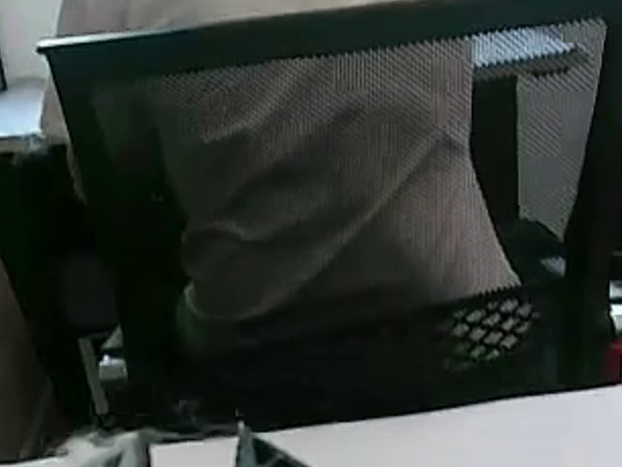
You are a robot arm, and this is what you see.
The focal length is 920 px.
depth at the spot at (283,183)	885 mm
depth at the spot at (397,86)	861 mm
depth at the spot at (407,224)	905 mm
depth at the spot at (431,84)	867 mm
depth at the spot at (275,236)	906 mm
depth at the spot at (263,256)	914 mm
